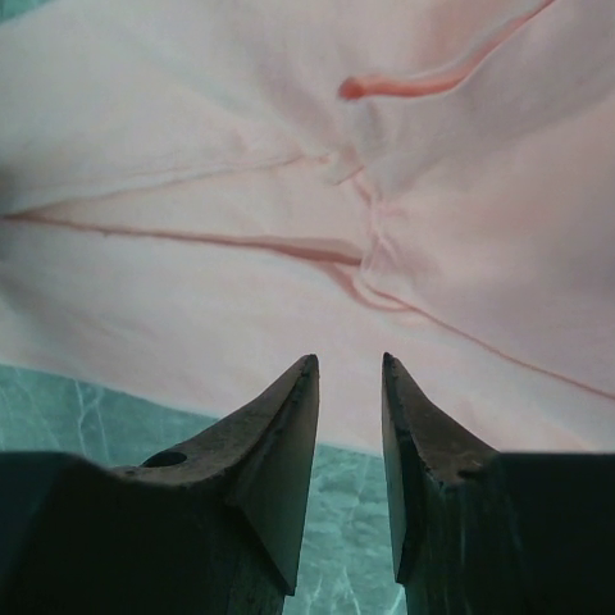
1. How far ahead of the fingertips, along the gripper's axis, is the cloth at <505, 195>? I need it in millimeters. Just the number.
68
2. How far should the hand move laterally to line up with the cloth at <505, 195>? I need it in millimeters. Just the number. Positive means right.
56
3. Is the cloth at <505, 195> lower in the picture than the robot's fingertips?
no
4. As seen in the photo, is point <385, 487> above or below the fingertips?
below
